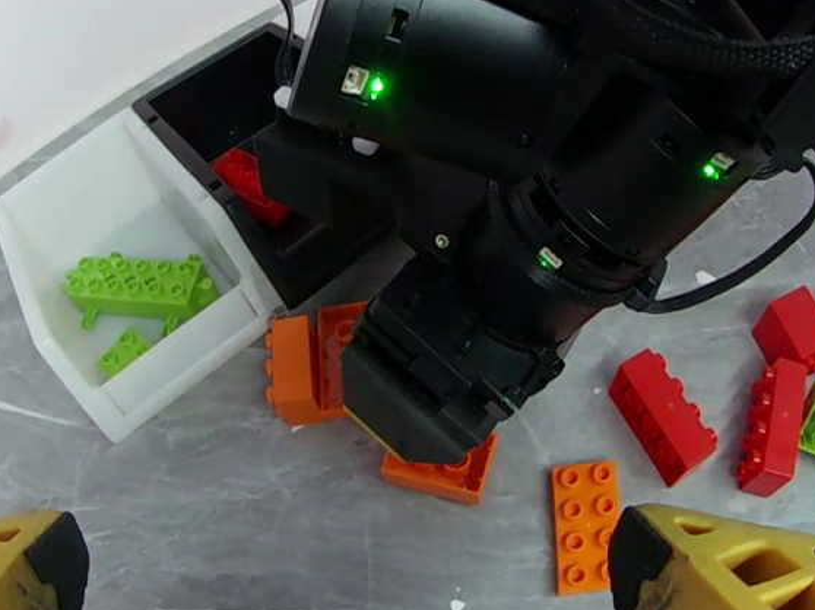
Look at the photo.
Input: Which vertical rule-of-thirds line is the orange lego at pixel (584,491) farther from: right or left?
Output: left
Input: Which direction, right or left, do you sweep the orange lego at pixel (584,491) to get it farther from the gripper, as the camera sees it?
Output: right
